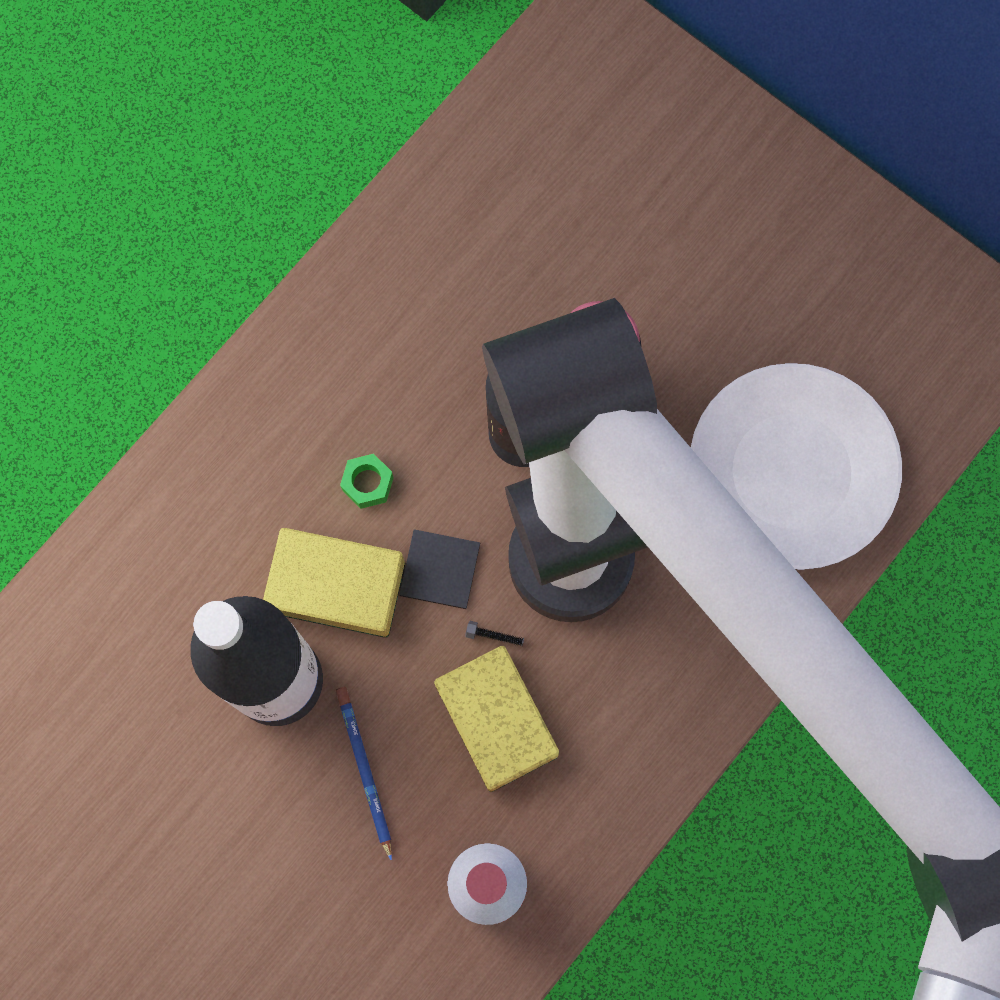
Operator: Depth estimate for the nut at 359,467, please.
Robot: 1.49 m, roughly.
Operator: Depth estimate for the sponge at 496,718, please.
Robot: 1.42 m, roughly.
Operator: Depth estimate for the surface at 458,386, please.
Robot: 1.52 m, roughly.
